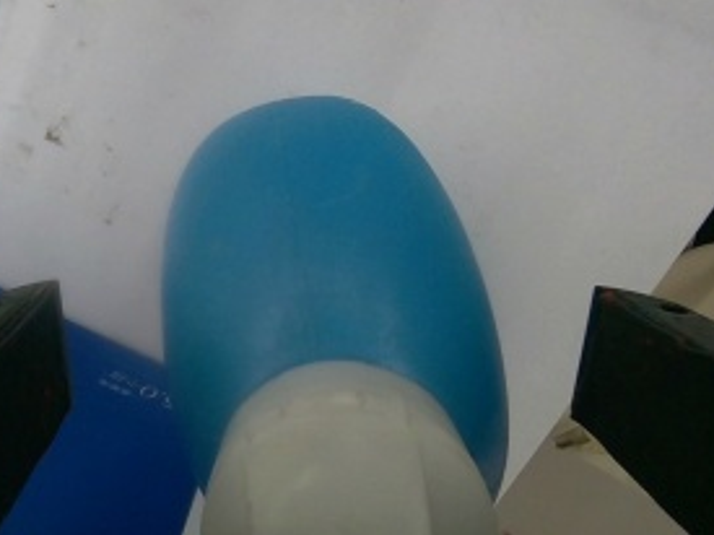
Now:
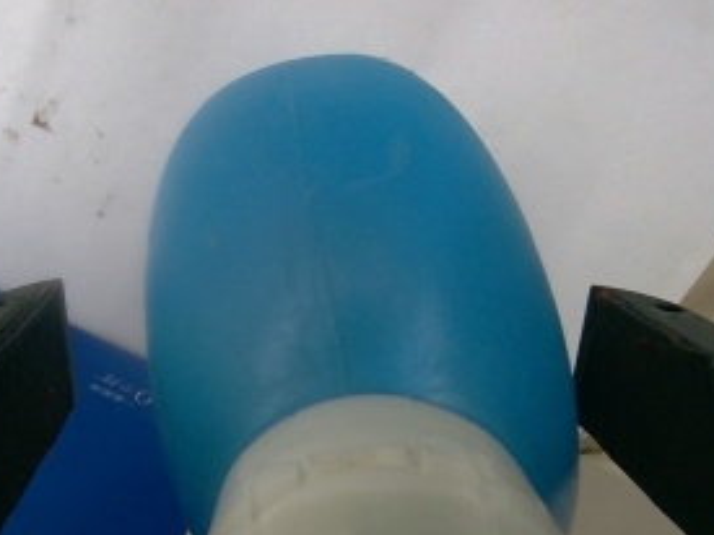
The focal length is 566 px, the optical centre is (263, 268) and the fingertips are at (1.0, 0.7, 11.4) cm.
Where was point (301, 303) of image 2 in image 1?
[284, 293]
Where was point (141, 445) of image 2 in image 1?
[146, 434]
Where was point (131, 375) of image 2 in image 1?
[136, 371]
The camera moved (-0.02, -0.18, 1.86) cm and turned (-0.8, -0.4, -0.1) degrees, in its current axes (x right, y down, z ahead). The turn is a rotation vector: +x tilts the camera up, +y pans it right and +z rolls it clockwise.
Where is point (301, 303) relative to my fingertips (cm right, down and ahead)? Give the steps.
In image 1: (284, 293)
Lens distortion: small
With the camera's turn undone = (284, 293) rotated by (0.8, 0.4, 0.1) degrees = (288, 285)
Parallax in y = 285 - 303 = -18 px
Pixels from centre = 285 - 268 = 17 px
Depth = (focal length · move down - pixels from centre · move ahead) / parallax = (566 · (-0.18) - 17 · 1.86) / (-18) = (-101.88 - 31.62) / (-18) = -133.5 / (-18) = 7.4 cm
Right of the camera = (x - centre x) · depth / focal length = (301 - 263) · 7.4 / 566 = 0.5 cm
Down from the camera = (y - centre y) · depth / focal length = (303 - 268) · 7.4 / 566 = 0.5 cm
From the fingertips = (right, down, depth) - fingertips = (0.5, 0.5, 7.4) - (1.0, 0.7, 11.4) = (-0.5, -0.2, -4.0) cm
Between the fingers? maybe
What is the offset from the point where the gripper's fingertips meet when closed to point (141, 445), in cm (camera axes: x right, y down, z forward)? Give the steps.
In image 1: (146, 434)
Lens distortion: small
With the camera's turn undone = (146, 434) rotated by (0.8, 0.4, 0.1) degrees = (150, 425)
Parallax in y = 425 - 445 = -20 px
Pixels from centre = 425 - 268 = 157 px
Depth = (focal length · move down - pixels from centre · move ahead) / parallax = (566 · (-0.18) - 157 · 1.86) / (-20) = (-101.88 - 292.02) / (-20) = -393.9 / (-20) = 19.7 cm
Right of the camera = (x - centre x) · depth / focal length = (141 - 263) · 19.7 / 566 = -4.2 cm
Down from the camera = (y - centre y) · depth / focal length = (445 - 268) · 19.7 / 566 = 6.2 cm
From the fingertips = (right, down, depth) - fingertips = (-4.2, 6.2, 19.7) - (1.0, 0.7, 11.4) = (-5.2, 5.5, 8.3) cm
Between the fingers? no
